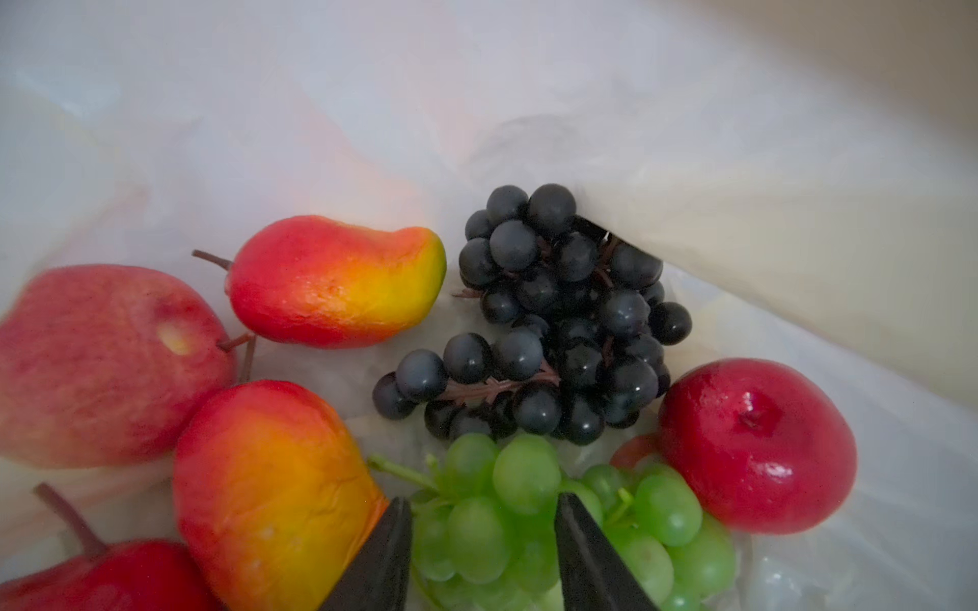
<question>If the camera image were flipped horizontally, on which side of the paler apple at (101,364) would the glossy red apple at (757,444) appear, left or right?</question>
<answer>Left.</answer>
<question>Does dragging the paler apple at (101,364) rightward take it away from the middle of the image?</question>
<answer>No.</answer>
